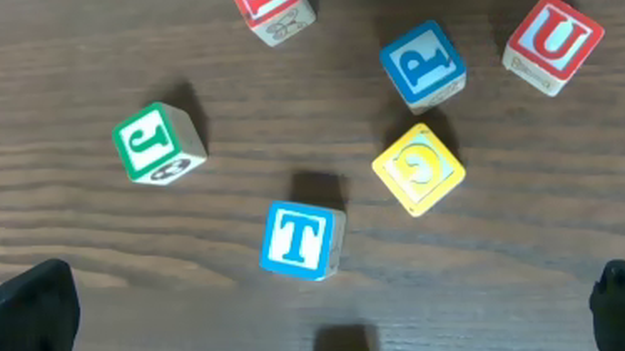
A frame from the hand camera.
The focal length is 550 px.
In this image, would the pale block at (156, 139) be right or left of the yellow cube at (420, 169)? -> left
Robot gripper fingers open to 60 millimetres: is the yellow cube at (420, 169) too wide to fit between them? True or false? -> false
